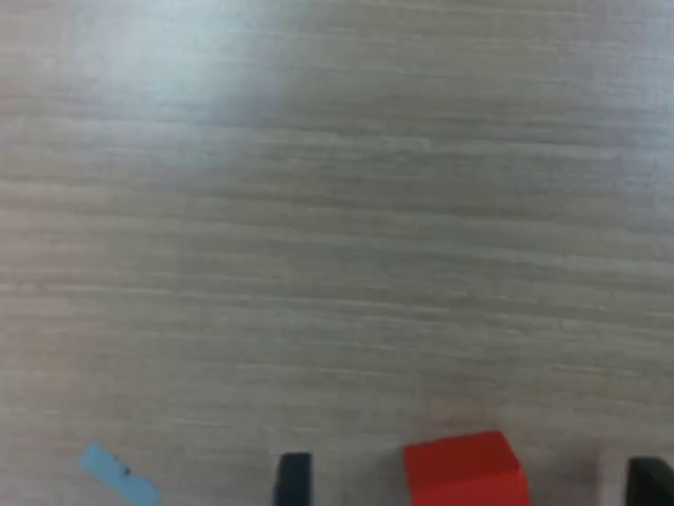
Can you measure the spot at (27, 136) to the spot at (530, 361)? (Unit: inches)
about 5 inches
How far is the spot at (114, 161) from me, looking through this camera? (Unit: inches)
about 6 inches
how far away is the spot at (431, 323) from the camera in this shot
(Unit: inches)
about 6 inches
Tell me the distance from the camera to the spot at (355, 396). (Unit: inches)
about 7 inches
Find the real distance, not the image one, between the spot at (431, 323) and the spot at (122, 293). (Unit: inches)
about 3 inches
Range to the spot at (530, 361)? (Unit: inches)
about 6 inches
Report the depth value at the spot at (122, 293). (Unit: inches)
about 7 inches
